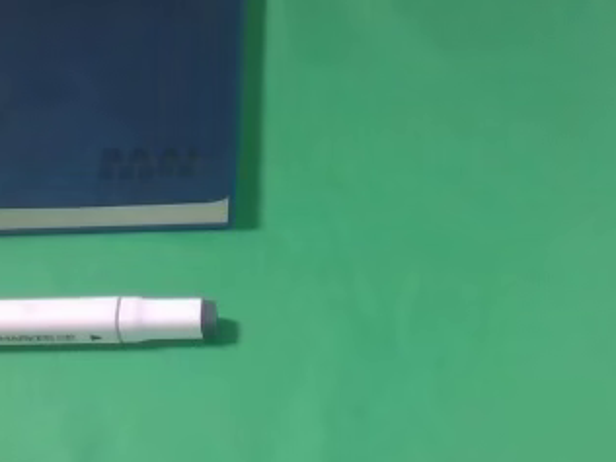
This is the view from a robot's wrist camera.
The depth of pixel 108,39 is 22 in.
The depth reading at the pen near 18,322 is 17 in.
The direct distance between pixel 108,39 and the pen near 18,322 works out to 7 in.
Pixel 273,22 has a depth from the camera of 23 in.
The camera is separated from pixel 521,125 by 21 in.
